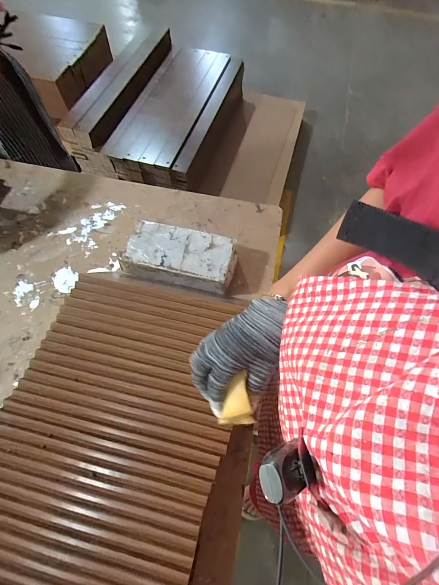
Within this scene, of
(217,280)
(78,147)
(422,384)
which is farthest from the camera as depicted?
(78,147)

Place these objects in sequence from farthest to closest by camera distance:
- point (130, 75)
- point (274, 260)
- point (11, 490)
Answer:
point (130, 75) > point (274, 260) > point (11, 490)

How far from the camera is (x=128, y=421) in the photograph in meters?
0.37

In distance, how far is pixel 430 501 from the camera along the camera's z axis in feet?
0.39

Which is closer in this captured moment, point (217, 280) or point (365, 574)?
point (365, 574)

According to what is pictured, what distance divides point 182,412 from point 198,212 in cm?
44.4

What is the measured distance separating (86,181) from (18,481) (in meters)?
0.61

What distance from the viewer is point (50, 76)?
1.68 metres

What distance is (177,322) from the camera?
429mm

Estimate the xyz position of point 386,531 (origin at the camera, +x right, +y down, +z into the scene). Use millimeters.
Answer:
(72, 104, 121)

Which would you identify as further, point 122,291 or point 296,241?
point 296,241

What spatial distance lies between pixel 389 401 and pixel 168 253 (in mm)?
446

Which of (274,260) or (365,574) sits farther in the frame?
(274,260)

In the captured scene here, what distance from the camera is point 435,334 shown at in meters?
0.16

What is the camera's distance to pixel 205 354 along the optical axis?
317mm

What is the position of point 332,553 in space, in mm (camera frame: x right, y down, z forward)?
(68, 157, 168)

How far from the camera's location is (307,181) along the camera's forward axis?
2.02 meters

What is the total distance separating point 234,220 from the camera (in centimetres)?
64.7

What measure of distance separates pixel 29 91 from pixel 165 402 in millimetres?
982

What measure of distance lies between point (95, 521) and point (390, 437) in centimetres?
35.0

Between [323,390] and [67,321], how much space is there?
387 mm

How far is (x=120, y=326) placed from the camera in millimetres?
424

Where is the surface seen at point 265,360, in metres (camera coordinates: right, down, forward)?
(0.049, 0.072, 0.297)
